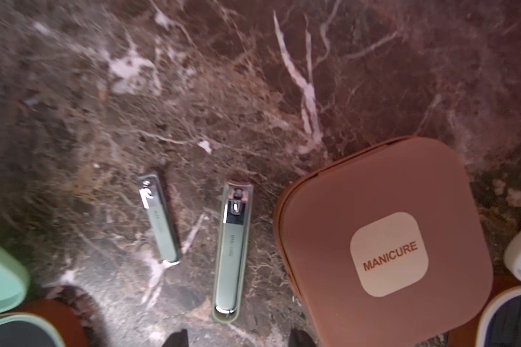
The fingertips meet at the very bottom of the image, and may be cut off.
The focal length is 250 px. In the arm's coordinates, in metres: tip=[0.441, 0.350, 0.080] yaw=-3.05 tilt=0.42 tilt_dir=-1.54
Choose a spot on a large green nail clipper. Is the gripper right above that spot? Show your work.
Large green nail clipper: at (231, 250)
Where the gripper would land: (234, 286)
Gap right in the image ≈ -0.002 m
Gap up in the image ≈ 0.022 m
Image right, in the arm's axes = (cos(yaw), sin(yaw)) = (cos(-3.05), sin(-3.05)) = (-0.996, -0.091)
Image up, in the arm's axes = (-sin(yaw), cos(yaw)) = (0.091, -0.996)
Move = gap right * image right + gap up * image up = -0.002 * (-0.996, -0.091) + 0.022 * (0.091, -0.996) = (0.004, -0.022) m
New position = tip + move = (0.441, 0.350) + (0.004, -0.022) = (0.445, 0.328) m
Distance to move = sqrt(0.004^2 + (-0.022)^2) = 0.022 m
Lined up (within 0.02 m)? 0.022 >= 0.02, so no
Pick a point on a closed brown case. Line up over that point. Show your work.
Closed brown case: at (384, 254)
Where the gripper would land: (234, 286)
Gap right in the image ≈ 0.084 m
Gap up in the image ≈ 0.024 m
Image right, in the arm's axes = (cos(yaw), sin(yaw)) = (cos(-3.05), sin(-3.05)) = (-0.996, -0.091)
Image up, in the arm's axes = (-sin(yaw), cos(yaw)) = (0.091, -0.996)
Move = gap right * image right + gap up * image up = 0.084 * (-0.996, -0.091) + 0.024 * (0.091, -0.996) = (-0.081, -0.032) m
New position = tip + move = (0.441, 0.350) + (-0.081, -0.032) = (0.360, 0.318) m
Distance to move = sqrt((-0.081)^2 + (-0.032)^2) = 0.087 m
Already lined up (within 0.02 m)? 0.087 >= 0.02, so no
